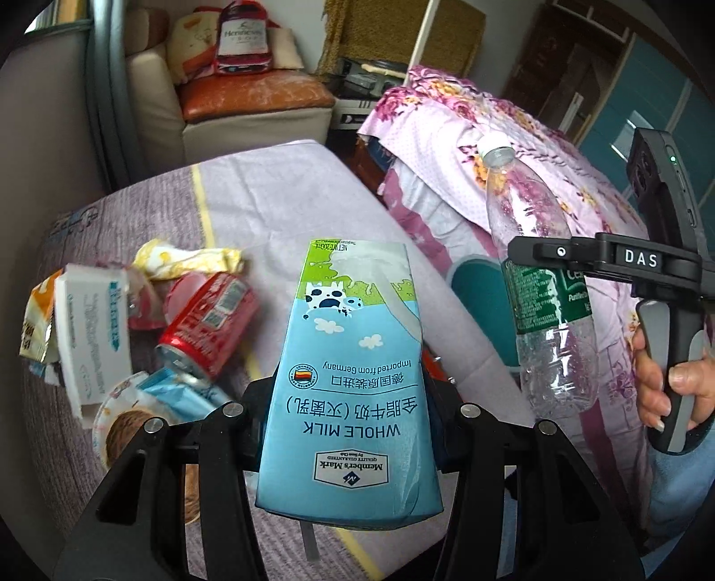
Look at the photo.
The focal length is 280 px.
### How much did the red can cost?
I can't tell the can's price from the photo.

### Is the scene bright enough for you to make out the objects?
Yes, it's well lit

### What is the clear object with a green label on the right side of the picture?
A plastic bottle

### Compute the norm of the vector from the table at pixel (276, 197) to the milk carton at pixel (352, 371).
34.2 cm

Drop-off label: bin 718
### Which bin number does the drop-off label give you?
The label gives bin 718.

